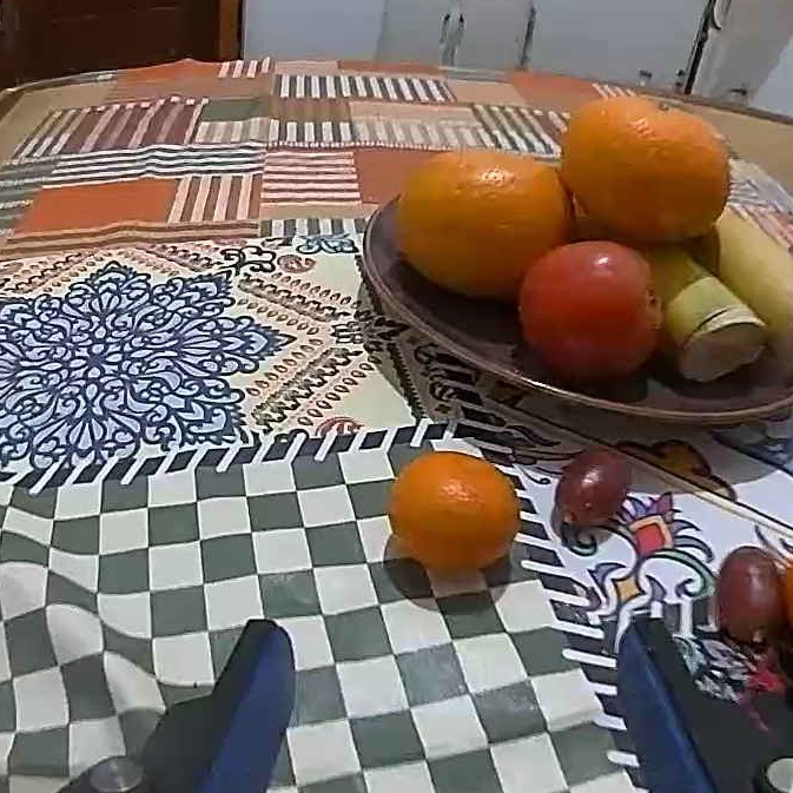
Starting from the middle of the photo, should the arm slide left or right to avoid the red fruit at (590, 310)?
left
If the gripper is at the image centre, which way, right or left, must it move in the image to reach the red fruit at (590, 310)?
right
